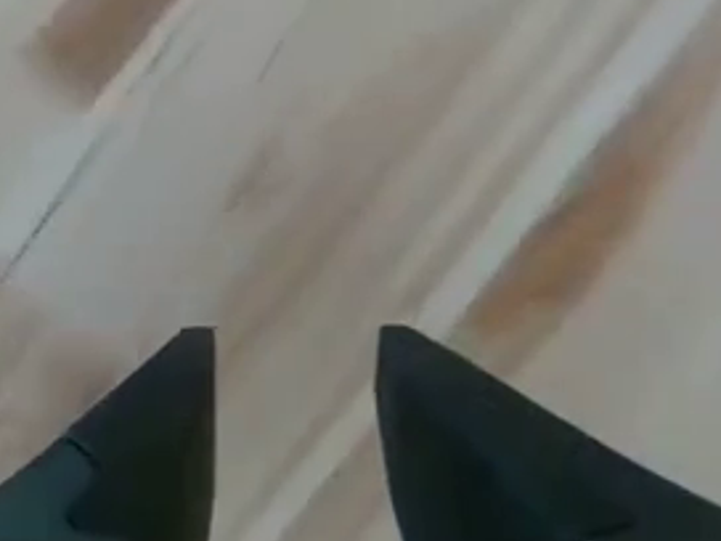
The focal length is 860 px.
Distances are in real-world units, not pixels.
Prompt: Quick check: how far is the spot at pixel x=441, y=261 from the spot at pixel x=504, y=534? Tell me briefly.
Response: 11.1 cm

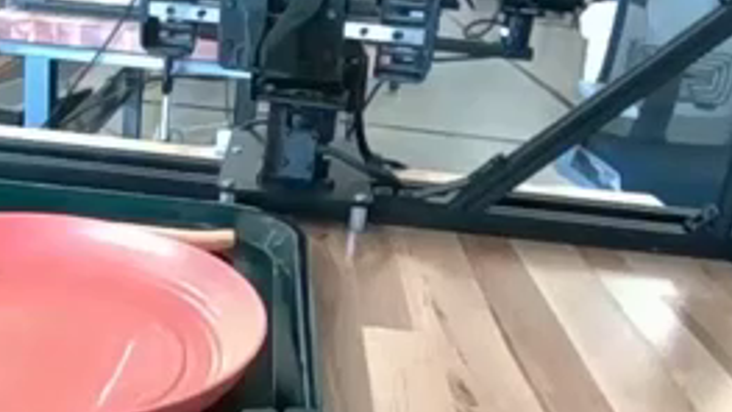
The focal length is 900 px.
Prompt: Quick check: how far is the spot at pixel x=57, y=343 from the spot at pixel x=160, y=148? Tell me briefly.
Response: 41.1 cm

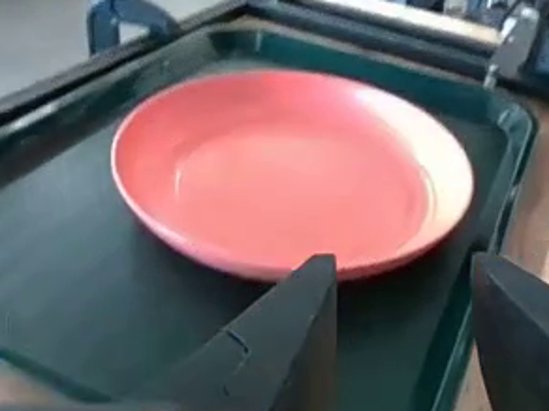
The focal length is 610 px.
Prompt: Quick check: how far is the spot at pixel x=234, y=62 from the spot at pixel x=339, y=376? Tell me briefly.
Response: 40.9 cm

